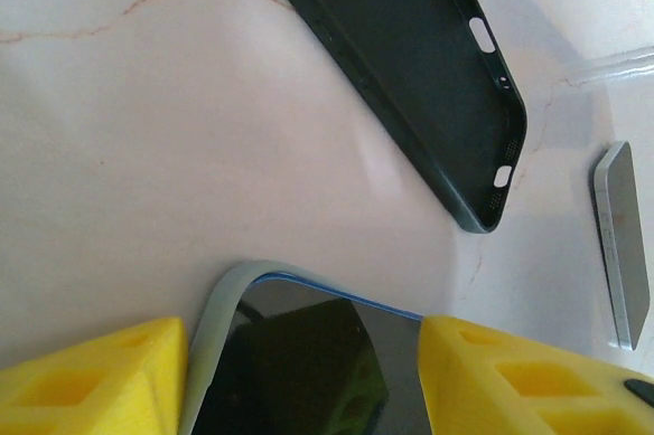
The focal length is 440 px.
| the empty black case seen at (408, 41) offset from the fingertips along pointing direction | 9.3 centimeters. |
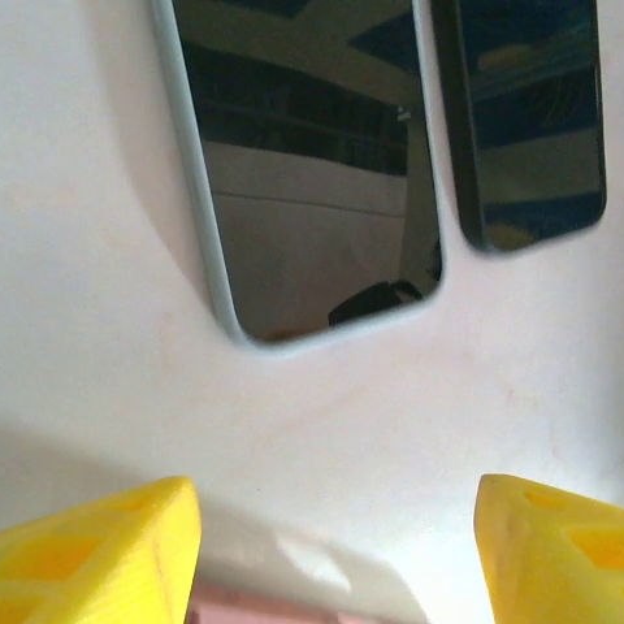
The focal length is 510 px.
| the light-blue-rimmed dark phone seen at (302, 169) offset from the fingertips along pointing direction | 6.6 centimeters. |
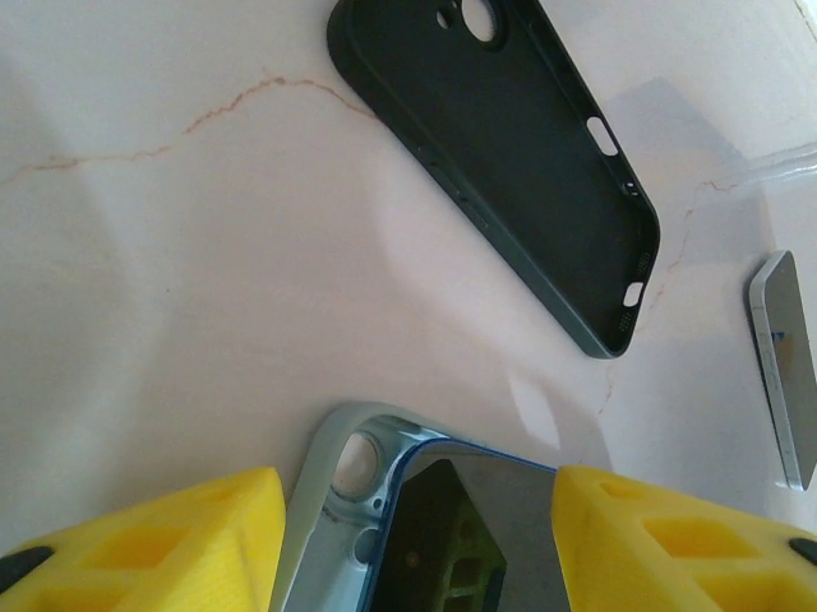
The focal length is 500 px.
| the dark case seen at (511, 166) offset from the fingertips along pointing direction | 9.4 centimeters. |
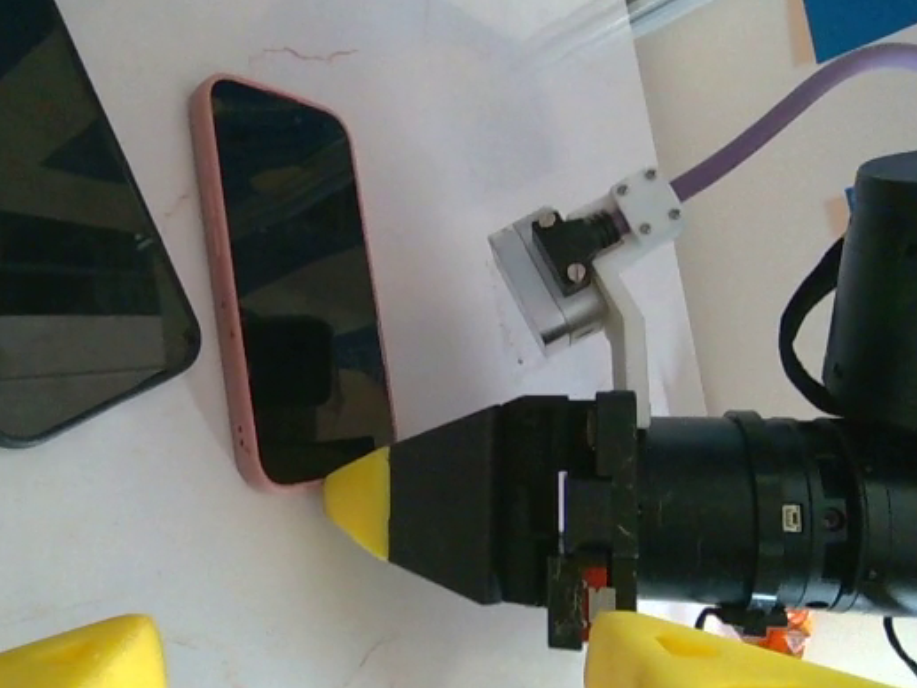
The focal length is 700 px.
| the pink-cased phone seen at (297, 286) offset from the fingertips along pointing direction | 18.0 centimeters. |
